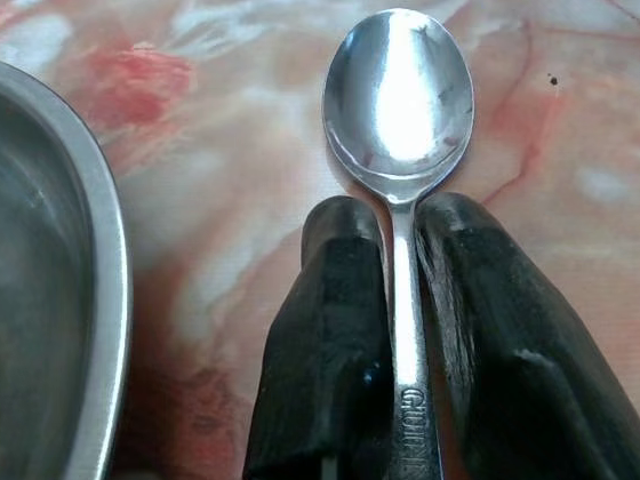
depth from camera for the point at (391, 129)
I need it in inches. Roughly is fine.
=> Approximately 5 in
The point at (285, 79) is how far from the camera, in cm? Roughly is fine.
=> Approximately 14 cm
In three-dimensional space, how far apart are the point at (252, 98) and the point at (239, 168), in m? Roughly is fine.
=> Approximately 0.03 m
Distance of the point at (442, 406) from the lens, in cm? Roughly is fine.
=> Approximately 9 cm
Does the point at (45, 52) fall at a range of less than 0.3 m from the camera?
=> Yes
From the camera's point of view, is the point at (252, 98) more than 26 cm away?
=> No
